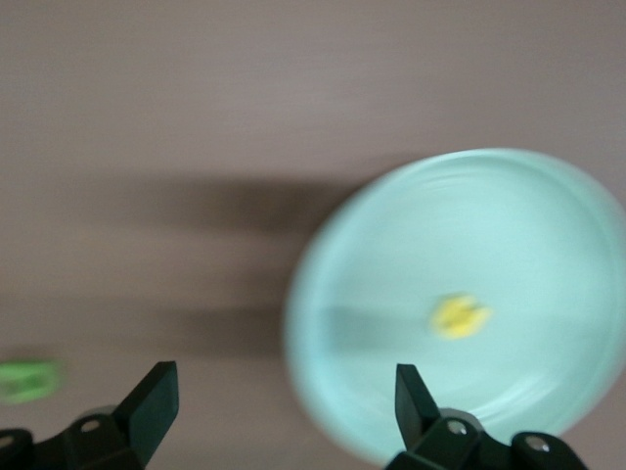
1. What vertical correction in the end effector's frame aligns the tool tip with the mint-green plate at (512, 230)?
5.6 centimetres up
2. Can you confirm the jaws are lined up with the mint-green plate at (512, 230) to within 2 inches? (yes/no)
no
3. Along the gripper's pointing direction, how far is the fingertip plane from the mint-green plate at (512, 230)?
about 6.9 centimetres
